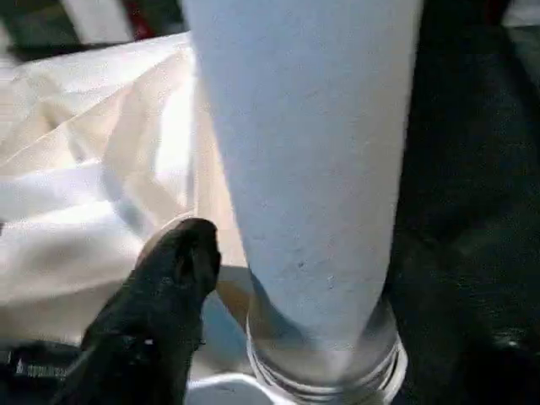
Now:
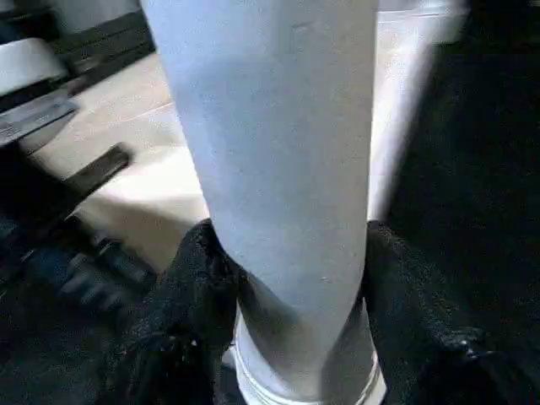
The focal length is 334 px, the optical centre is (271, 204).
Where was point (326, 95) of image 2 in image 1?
moved
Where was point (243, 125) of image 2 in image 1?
moved
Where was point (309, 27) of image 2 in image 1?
moved
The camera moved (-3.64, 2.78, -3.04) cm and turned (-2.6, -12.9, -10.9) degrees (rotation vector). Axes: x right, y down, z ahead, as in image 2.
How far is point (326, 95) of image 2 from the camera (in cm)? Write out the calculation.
In image 1: it moved, so can't triangulate
Depth ≈ 5.9 cm
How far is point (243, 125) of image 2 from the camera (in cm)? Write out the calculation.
In image 1: it moved, so can't triangulate
Depth ≈ 6.1 cm
